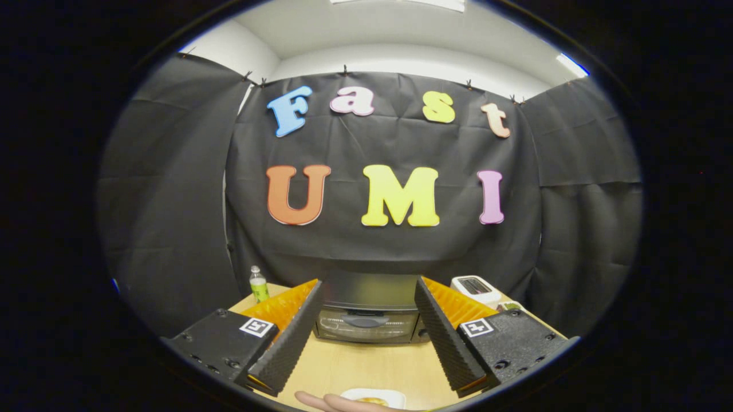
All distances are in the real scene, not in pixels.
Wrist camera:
How far does pixel (x=417, y=261) sit from pixel (x=448, y=103)? No need to be exact. Write numbers in words.
Answer: forty inches
If you stretched a string from pixel (x=404, y=290) straight to pixel (x=324, y=333), how long would it be? No need to be exact. Write numbers in words.
Answer: eleven inches
Need depth of pixel (x=456, y=171) from the camera. No need to be exact. Write numbers in words.
Answer: thirty-three inches
